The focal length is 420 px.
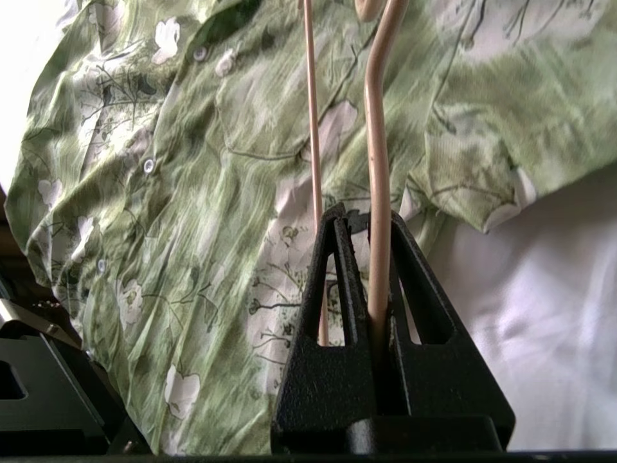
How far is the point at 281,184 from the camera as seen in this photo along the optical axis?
26.1cm

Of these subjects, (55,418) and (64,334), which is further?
(64,334)

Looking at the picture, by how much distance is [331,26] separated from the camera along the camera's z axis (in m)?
0.262

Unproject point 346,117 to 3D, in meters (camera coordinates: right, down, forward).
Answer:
(0.023, -0.068, 0.246)

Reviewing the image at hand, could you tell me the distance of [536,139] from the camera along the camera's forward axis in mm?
162

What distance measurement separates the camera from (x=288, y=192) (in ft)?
0.843

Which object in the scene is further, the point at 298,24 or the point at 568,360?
the point at 298,24

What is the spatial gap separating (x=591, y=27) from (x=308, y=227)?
0.167 metres

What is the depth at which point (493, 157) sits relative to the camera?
0.174 m

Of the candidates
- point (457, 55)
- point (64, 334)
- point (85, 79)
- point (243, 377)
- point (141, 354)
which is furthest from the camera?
point (64, 334)

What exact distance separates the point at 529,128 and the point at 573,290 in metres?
0.070

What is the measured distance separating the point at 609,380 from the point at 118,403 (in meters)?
0.488

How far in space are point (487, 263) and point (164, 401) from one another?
0.266 meters

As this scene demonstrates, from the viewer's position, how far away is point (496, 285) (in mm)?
185

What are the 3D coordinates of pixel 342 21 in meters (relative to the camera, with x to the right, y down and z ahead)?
(0.021, -0.131, 0.257)

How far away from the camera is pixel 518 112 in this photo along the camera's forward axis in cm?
17.2

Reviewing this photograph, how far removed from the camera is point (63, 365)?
49.7cm

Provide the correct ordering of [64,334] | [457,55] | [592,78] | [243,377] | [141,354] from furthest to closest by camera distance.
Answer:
[64,334] > [141,354] > [243,377] > [457,55] > [592,78]

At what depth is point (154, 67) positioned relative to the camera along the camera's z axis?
1.214 feet

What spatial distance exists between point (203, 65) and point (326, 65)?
0.404 ft

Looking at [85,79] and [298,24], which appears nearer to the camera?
[298,24]

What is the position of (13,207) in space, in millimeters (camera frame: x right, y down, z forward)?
(-357, -29, 518)

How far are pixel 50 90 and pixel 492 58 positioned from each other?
0.475 meters
